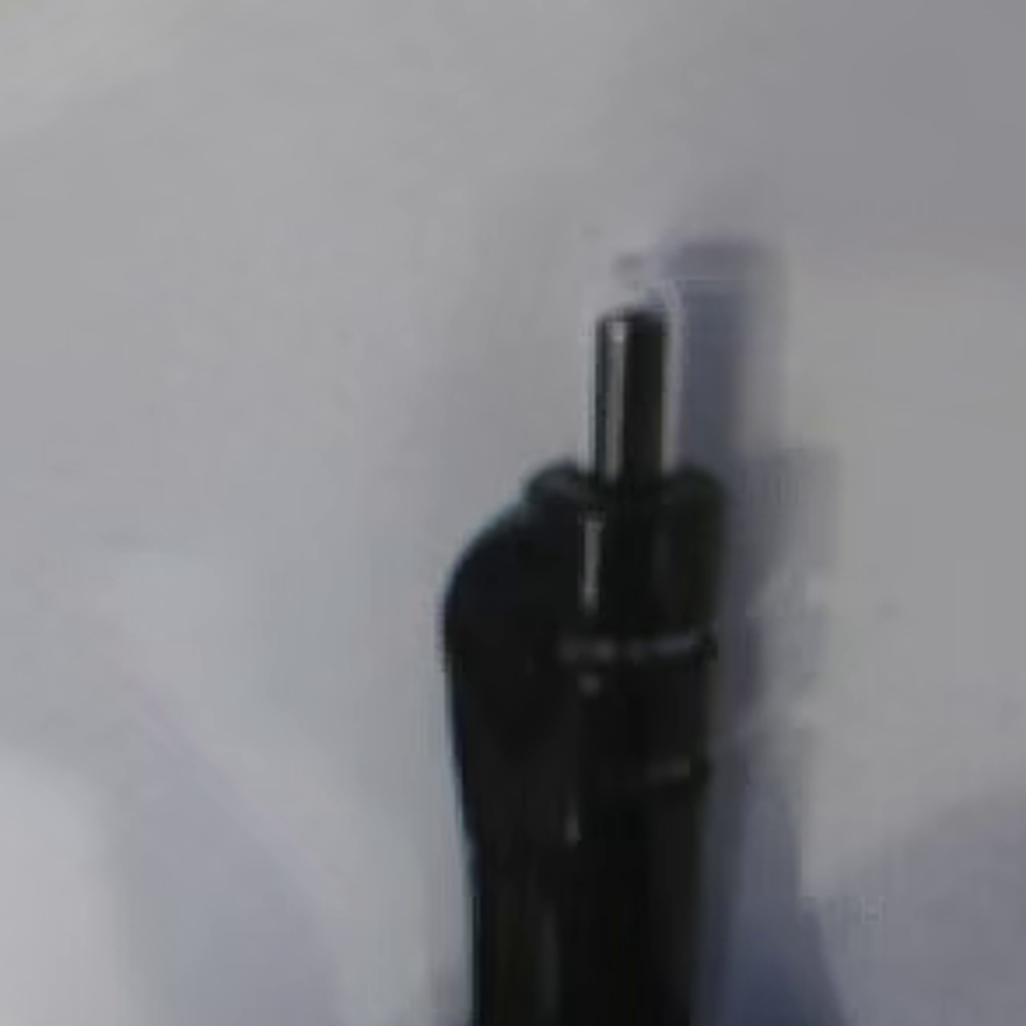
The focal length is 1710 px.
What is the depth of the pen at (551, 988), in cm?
10.3
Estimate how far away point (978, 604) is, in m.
0.101
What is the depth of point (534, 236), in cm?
9.4
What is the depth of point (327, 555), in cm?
10.2
